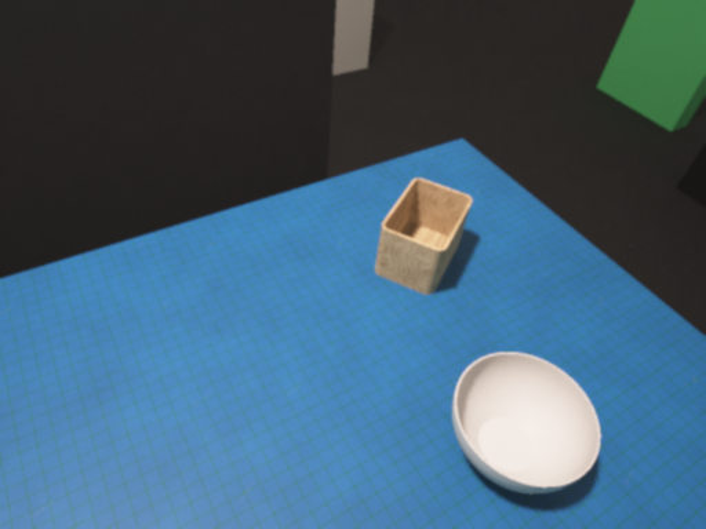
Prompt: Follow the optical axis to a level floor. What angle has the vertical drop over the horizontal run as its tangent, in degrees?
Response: 47

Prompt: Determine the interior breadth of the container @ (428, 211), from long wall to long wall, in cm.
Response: 5.7

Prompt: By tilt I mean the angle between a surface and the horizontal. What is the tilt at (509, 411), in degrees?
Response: 38

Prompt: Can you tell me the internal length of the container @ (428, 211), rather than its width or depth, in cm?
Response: 8.3

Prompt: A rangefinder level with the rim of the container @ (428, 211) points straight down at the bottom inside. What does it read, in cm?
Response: 5.7

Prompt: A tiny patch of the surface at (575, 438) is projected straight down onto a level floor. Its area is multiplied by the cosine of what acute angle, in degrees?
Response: 64

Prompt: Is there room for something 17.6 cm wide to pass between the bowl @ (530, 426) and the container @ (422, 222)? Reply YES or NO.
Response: NO.

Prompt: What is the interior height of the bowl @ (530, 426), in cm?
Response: 4.9

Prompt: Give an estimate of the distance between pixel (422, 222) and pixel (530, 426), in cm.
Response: 23.5

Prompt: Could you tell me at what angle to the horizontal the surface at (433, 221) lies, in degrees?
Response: 90

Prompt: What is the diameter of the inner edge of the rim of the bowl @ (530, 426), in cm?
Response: 9.7

